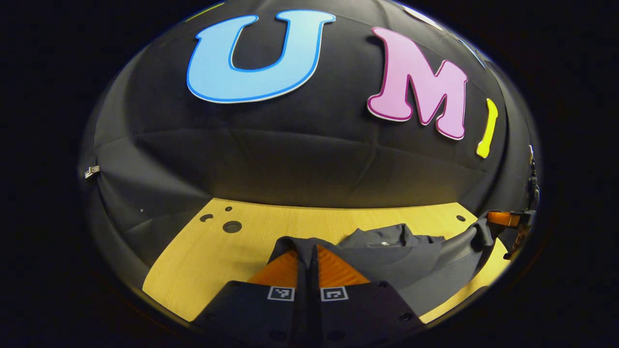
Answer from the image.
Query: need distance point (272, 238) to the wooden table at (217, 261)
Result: Best guess: 0.153 m.
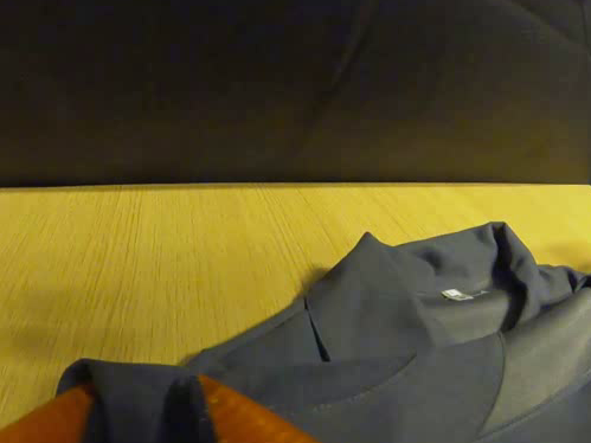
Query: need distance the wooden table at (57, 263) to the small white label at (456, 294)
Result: Best guess: 0.285 m.
